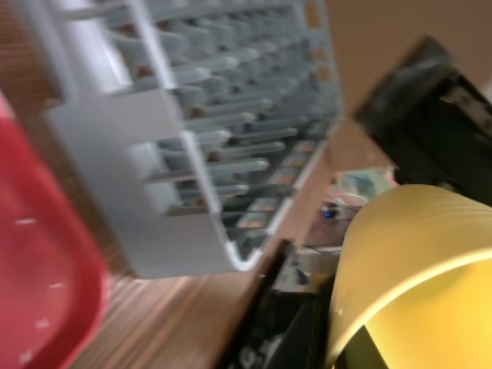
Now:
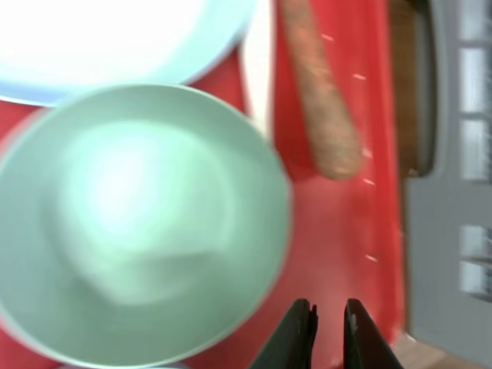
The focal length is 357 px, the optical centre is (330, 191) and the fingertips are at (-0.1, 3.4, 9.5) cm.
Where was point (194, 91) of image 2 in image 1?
out of view
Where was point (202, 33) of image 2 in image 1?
out of view
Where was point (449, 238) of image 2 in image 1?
[120, 165]
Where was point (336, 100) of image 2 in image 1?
out of view
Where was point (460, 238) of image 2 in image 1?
[131, 160]
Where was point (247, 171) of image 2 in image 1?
out of view
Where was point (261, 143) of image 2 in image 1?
out of view
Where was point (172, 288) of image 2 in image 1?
out of view
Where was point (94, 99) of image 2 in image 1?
out of view
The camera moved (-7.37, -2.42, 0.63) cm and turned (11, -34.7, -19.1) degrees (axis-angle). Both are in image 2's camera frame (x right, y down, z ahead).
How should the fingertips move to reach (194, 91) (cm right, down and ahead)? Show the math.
Same point in image 1: out of view, so can't triangulate
Depth by eye ~ 14.9 cm
Right of the camera = (x - centre x) * depth / focal length = (194 - 330) * 14.9 / 357 = -5.7 cm
Down from the camera = (y - centre y) * depth / focal length = (91 - 191) * 14.9 / 357 = -4.2 cm
Offset = (right, down, depth) - fingertips = (-5.7, -4.2, 14.9) - (-0.1, 3.4, 9.5) = (-5.6, -7.6, 5.4) cm
If I closed now, would that point be between the fingertips? no
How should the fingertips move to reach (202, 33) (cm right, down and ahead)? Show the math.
Same point in image 1: out of view, so can't triangulate
Depth by eye ~ 18.2 cm
Right of the camera ~ -6.6 cm
Down from the camera ~ -8.2 cm
Offset = (right, down, depth) - fingertips = (-6.6, -8.2, 18.2) - (-0.1, 3.4, 9.5) = (-6.5, -11.6, 8.7) cm
If I closed now, would that point be between the fingertips? no
